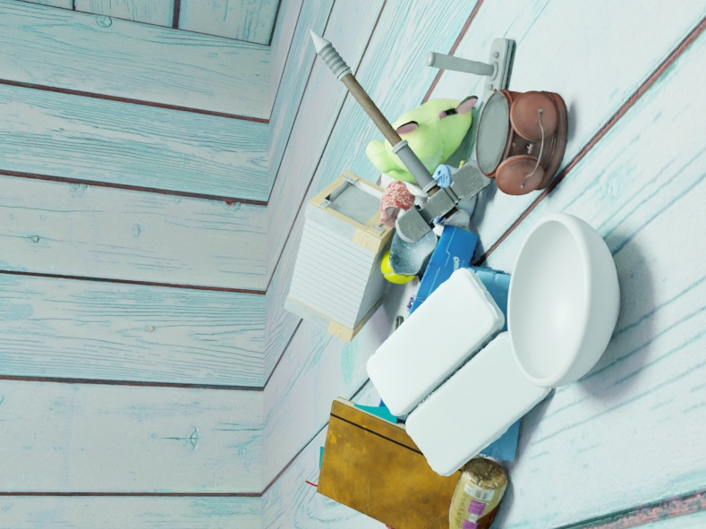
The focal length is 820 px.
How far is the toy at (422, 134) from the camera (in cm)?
125.7
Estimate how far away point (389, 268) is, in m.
1.385
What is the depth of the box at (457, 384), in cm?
99.4
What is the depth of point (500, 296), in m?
0.987
